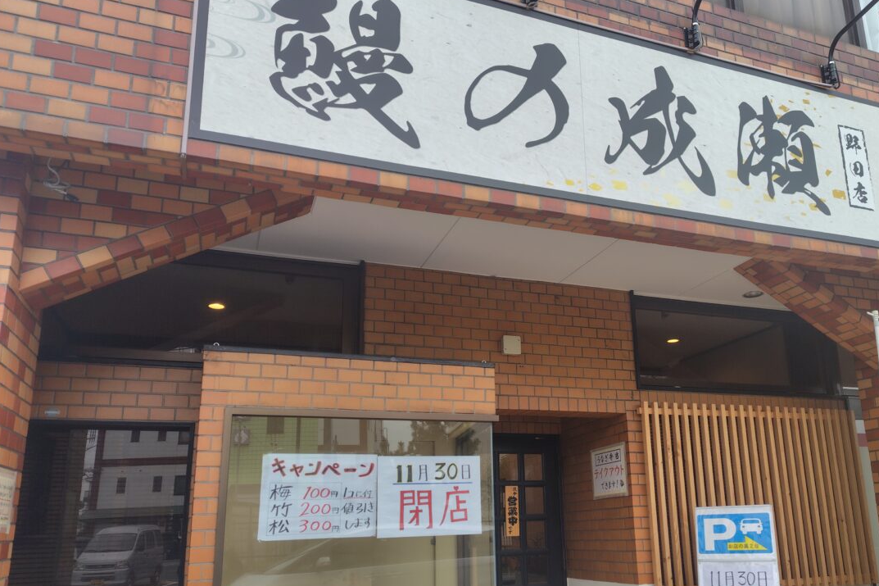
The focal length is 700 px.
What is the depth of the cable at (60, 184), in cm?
266.0
